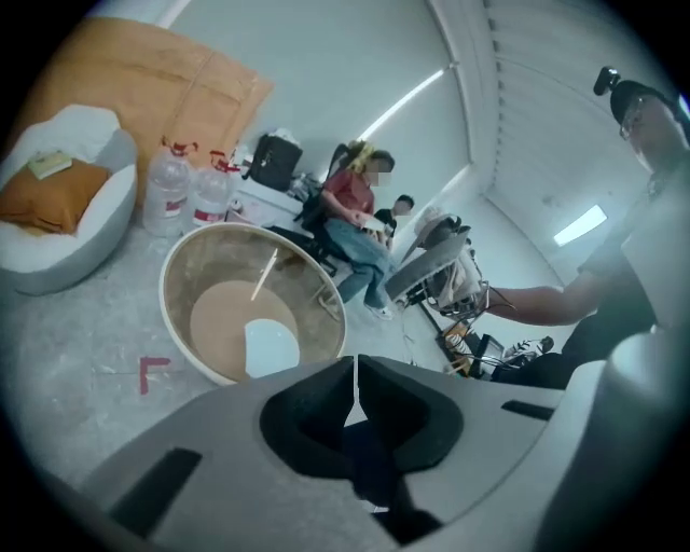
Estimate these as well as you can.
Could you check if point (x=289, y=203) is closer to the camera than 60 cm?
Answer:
Nope
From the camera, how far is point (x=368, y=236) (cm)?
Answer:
Roughly 118.5 cm from the viewpoint.
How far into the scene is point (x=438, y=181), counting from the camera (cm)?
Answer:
230.4 cm from the camera.
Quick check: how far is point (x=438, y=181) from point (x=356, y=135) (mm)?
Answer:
approx 1702 mm
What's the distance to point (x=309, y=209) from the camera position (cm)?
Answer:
129.5 cm from the camera.
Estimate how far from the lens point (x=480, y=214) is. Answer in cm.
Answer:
Depth: 281.3 cm.
